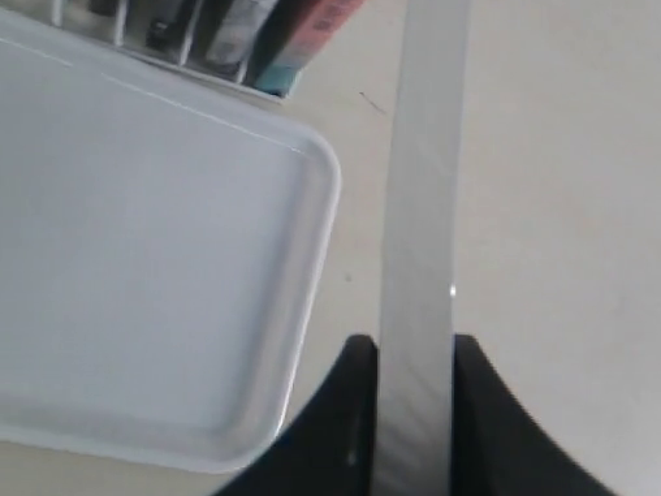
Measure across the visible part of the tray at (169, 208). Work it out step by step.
Physical size ≈ 19.6 cm
Edge pixels: (113, 456), (173, 76)
Size in pixels = √((173 - 113)² + (456 - 76)²) = 385 px
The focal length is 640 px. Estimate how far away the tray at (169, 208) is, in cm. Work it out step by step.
Distance from the camera = focal length × physical size / size in pixels = 640 × 19.6 / 385 = 32.6 cm
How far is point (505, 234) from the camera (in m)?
0.445
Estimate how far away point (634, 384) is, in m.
0.471
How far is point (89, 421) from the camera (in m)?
0.308
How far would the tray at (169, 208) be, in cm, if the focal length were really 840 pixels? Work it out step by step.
Distance from the camera = focal length × physical size / size in pixels = 840 × 19.6 / 385 = 42.8 cm
